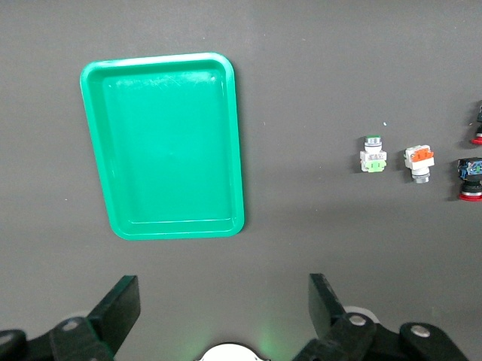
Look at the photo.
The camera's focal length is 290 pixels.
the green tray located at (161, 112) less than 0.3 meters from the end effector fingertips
no

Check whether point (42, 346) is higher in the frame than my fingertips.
no

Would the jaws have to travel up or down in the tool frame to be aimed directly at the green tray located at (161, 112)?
up

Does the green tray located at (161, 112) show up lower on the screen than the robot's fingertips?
no

